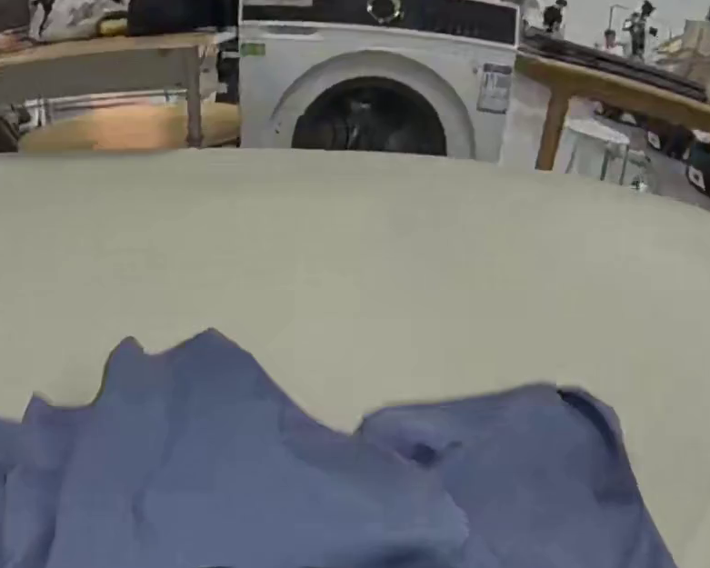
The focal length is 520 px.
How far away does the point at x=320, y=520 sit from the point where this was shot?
0.199 m
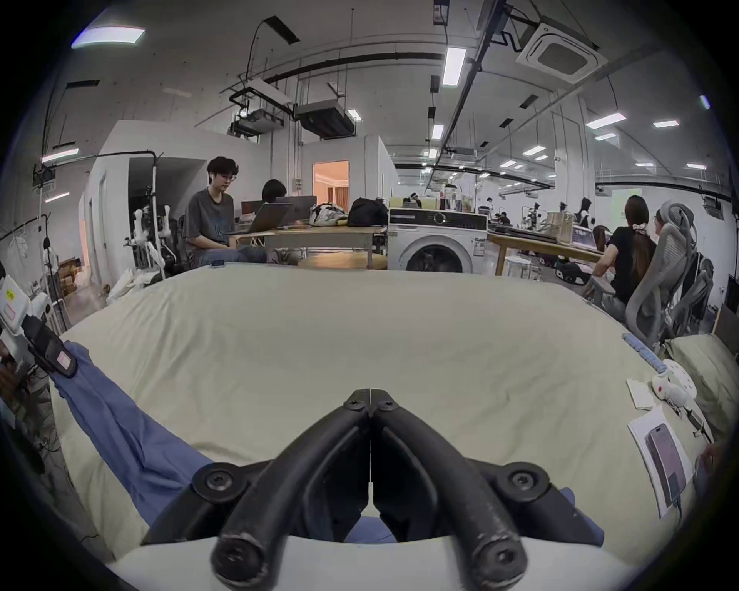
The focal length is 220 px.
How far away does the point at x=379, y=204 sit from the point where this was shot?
1.182 m
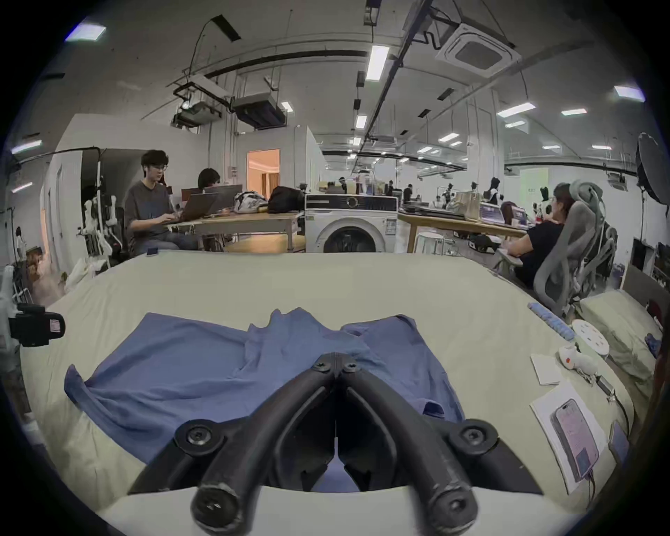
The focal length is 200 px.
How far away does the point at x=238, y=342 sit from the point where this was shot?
0.322 m
